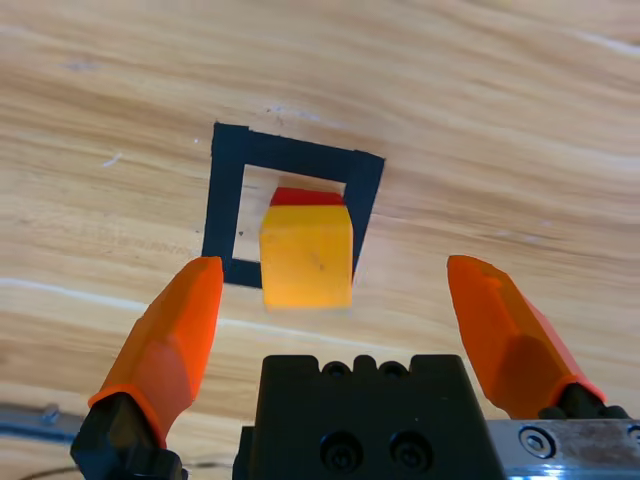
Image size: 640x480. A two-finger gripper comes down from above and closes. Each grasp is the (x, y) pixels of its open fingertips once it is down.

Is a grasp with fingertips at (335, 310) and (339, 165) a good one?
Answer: Yes

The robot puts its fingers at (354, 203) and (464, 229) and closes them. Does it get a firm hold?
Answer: No

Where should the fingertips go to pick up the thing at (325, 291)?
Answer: [[247, 244], [368, 242]]

